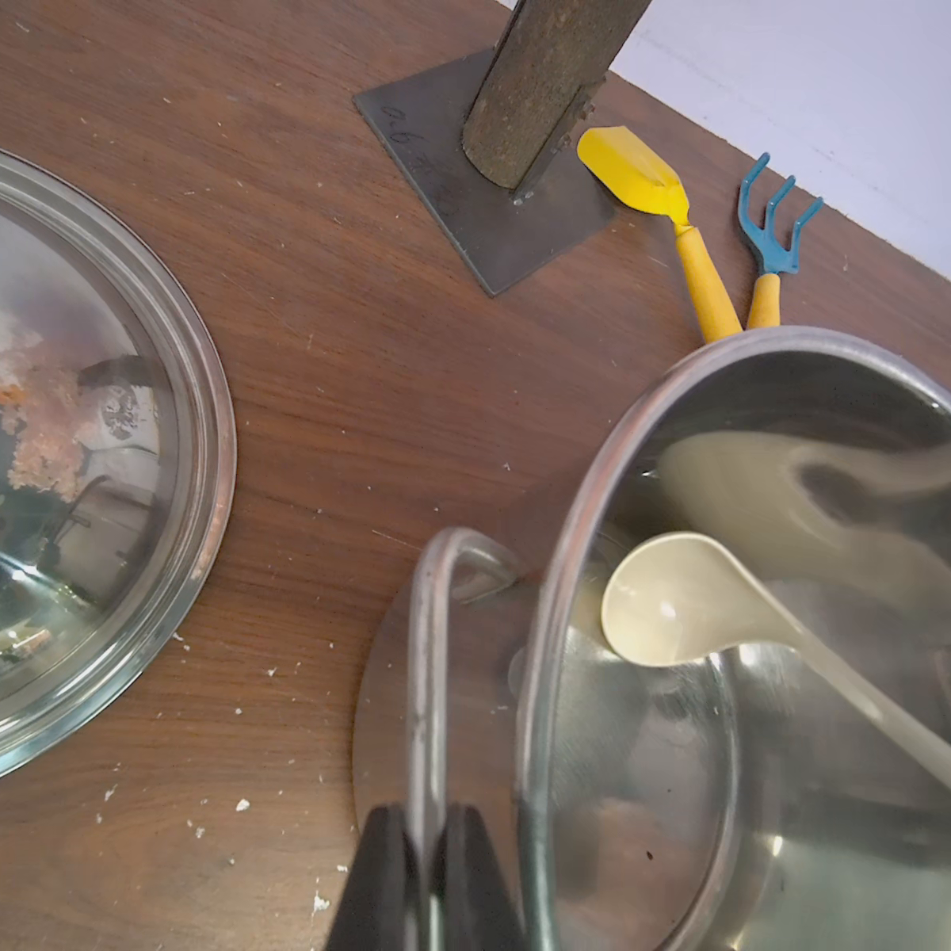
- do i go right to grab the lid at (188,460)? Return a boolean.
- false
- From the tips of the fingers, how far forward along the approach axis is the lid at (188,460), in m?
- 0.176 metres
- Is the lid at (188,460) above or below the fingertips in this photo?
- above
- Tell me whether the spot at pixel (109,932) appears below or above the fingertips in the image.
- below
